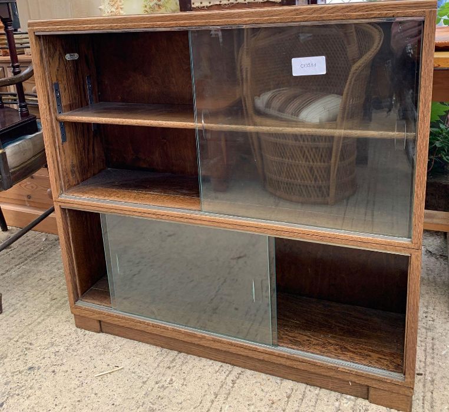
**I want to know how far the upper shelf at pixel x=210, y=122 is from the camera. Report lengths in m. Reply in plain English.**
That's 1.79 m.

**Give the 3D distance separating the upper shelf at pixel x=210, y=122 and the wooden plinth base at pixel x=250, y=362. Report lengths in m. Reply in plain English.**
The distance is about 0.59 m.

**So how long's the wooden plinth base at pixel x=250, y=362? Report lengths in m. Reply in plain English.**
I'd say 0.83 m.

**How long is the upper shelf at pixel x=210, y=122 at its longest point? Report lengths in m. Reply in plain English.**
It measures roughly 0.85 m.

